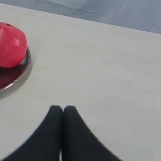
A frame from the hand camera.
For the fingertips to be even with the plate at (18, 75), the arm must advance 0.277 meters.
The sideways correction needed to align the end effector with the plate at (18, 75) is 0.068 meters to the left.
